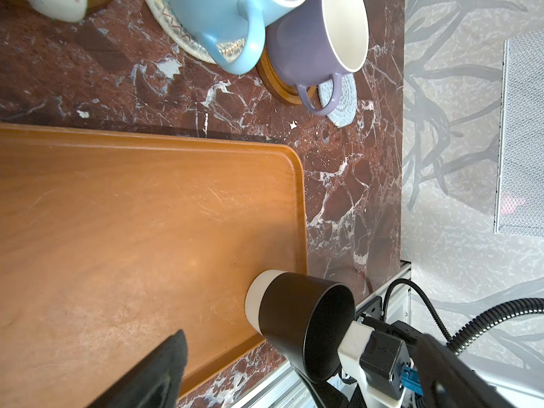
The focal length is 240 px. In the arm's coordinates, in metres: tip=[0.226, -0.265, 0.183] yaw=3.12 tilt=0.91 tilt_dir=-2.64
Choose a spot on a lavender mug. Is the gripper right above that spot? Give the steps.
Lavender mug: pixel (318, 39)
Where the gripper would land: (150, 266)
Offset right in the image ≈ 0.125 m
Offset up in the image ≈ 0.198 m
Image right, in the arm's axes = (cos(yaw), sin(yaw)) = (cos(3.12), sin(3.12)) = (-1.000, 0.022)
Image up, in the arm's axes = (-sin(yaw), cos(yaw)) = (-0.022, -1.000)
Move = offset right · image right + offset up · image up = 0.125 · (-1.000, 0.022) + 0.198 · (-0.022, -1.000) = (-0.129, -0.195) m
Goal = tip + move = (0.226, -0.265) + (-0.129, -0.195) = (0.097, -0.460) m
Length of the move = √((-0.129)² + (-0.195)²) = 0.234 m
Lined up (within 0.02 m)? 0.234 ≥ 0.02, so no
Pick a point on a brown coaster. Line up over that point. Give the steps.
Brown coaster: pixel (285, 92)
Where the gripper would land: (150, 266)
Offset right in the image ≈ 0.151 m
Offset up in the image ≈ 0.177 m
Image right, in the arm's axes = (cos(yaw), sin(yaw)) = (cos(3.12), sin(3.12)) = (-1.000, 0.022)
Image up, in the arm's axes = (-sin(yaw), cos(yaw)) = (-0.022, -1.000)
Move = offset right · image right + offset up · image up = 0.151 · (-1.000, 0.022) + 0.177 · (-0.022, -1.000) = (-0.155, -0.174) m
Goal = tip + move = (0.226, -0.265) + (-0.155, -0.174) = (0.071, -0.439) m
Length of the move = √((-0.155)² + (-0.174)²) = 0.233 m
Lined up before the move (within 0.02 m)? 0.233 ≥ 0.02, so no
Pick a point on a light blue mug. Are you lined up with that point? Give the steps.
Light blue mug: pixel (219, 21)
Where the gripper would land: (150, 266)
Offset right in the image ≈ 0.036 m
Offset up in the image ≈ 0.182 m
Image right, in the arm's axes = (cos(yaw), sin(yaw)) = (cos(3.12), sin(3.12)) = (-1.000, 0.022)
Image up, in the arm's axes = (-sin(yaw), cos(yaw)) = (-0.022, -1.000)
Move = offset right · image right + offset up · image up = 0.036 · (-1.000, 0.022) + 0.182 · (-0.022, -1.000) = (-0.040, -0.181) m
Goal = tip + move = (0.226, -0.265) + (-0.040, -0.181) = (0.186, -0.446) m
Length of the move = √((-0.040)² + (-0.181)²) = 0.185 m
Lined up (within 0.02 m)? 0.185 ≥ 0.02, so no
